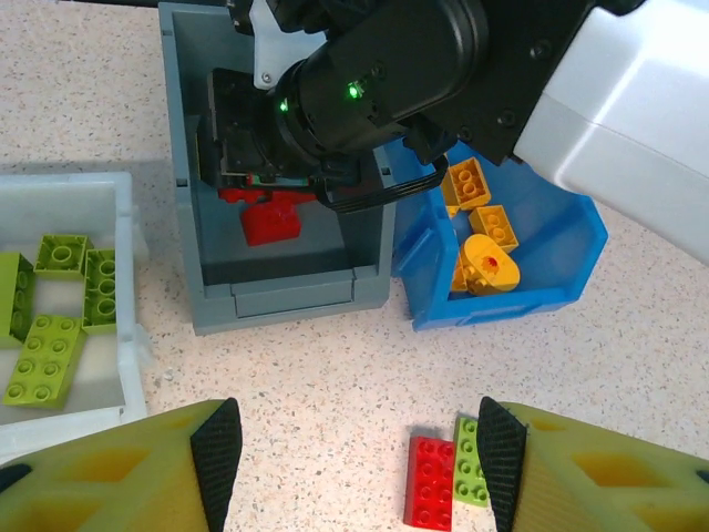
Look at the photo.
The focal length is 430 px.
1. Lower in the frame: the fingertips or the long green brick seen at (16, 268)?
the fingertips
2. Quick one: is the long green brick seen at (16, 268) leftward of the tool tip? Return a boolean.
true
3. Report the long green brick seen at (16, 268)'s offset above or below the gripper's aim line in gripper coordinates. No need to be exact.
down by 7 cm
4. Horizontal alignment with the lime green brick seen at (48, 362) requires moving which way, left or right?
left
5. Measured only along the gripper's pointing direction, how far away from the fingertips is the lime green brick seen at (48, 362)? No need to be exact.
about 16 cm
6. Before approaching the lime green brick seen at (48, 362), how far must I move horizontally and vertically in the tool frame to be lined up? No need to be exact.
left by 22 cm / down by 12 cm
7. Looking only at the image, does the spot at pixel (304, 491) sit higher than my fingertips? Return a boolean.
false
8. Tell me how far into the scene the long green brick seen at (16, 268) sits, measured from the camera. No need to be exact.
about 31 cm
